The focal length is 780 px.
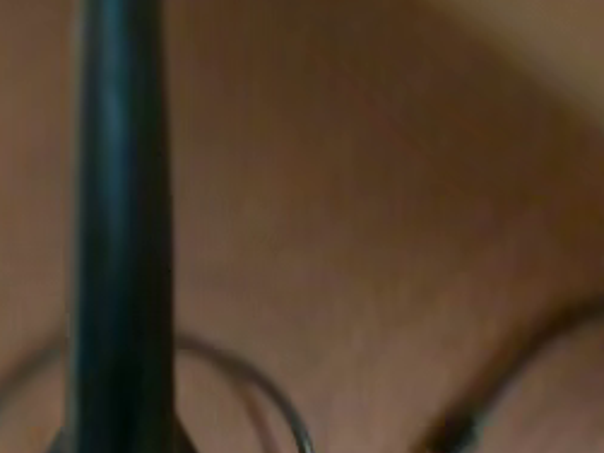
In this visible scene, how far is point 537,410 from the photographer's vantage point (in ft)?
1.220

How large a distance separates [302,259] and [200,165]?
6.9cm

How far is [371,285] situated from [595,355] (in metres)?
0.099

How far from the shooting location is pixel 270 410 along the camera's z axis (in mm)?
358

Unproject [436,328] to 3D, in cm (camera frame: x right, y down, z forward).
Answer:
(5.8, 4.5, 37.9)

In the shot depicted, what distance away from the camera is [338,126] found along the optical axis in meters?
0.408

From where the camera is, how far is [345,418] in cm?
36.1

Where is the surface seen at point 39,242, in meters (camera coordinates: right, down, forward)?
(-0.129, 0.008, 0.371)

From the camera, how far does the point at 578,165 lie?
1.356 feet

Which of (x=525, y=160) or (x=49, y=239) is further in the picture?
(x=525, y=160)

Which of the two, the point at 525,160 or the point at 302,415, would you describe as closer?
the point at 302,415

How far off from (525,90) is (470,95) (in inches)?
1.09

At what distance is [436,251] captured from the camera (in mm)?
391

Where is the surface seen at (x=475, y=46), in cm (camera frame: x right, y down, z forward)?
(8.8, -9.4, 43.0)

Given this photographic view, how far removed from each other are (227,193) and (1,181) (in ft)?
0.380

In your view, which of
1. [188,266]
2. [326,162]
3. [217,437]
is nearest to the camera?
[217,437]

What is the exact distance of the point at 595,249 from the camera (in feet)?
1.310

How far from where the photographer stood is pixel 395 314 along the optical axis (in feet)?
1.243

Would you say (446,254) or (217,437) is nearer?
(217,437)

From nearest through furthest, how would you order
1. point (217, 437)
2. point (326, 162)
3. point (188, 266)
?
point (217, 437), point (188, 266), point (326, 162)

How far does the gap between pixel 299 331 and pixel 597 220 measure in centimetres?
15.1

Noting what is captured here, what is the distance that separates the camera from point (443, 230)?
395 mm
